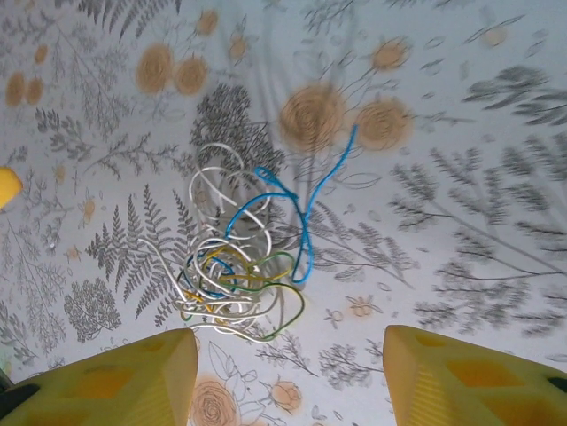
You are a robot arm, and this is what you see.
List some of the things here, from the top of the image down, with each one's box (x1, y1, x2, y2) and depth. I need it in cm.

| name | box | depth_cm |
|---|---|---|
| tangled wire bundle | [140, 126, 357, 343] | 20.8 |
| yellow object | [0, 167, 23, 209] | 21.6 |

